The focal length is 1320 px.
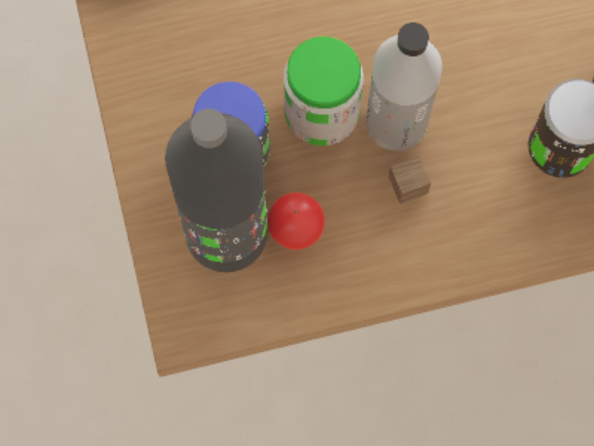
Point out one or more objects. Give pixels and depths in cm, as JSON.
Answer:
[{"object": "bottle", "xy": [219, 189], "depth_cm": 118.2}, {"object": "can", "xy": [570, 128], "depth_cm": 134.7}, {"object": "jar", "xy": [322, 91], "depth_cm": 135.3}]

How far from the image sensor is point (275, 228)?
138.3 centimetres

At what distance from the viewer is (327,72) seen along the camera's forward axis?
1.36 m

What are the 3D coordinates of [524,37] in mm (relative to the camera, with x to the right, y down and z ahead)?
(261, -212, 1499)

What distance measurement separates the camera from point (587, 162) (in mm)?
1417

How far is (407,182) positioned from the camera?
1.41m

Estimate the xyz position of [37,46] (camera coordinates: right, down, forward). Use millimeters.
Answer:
(-464, -316, 2412)

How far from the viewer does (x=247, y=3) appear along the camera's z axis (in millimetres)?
1510

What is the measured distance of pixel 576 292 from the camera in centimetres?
227.5

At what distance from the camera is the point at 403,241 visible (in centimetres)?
142.5

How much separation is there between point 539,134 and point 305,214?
26.4 cm

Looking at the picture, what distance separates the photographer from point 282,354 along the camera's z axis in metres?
2.24
